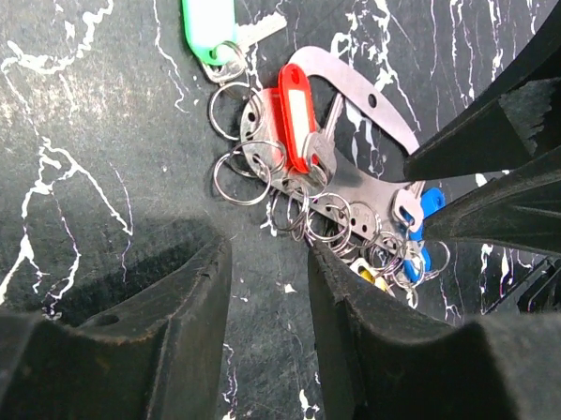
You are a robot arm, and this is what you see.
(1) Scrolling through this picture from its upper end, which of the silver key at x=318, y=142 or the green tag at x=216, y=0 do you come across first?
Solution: The green tag
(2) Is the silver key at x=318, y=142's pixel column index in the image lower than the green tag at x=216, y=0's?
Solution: No
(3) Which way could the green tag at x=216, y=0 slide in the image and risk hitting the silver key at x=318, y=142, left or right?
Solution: Right
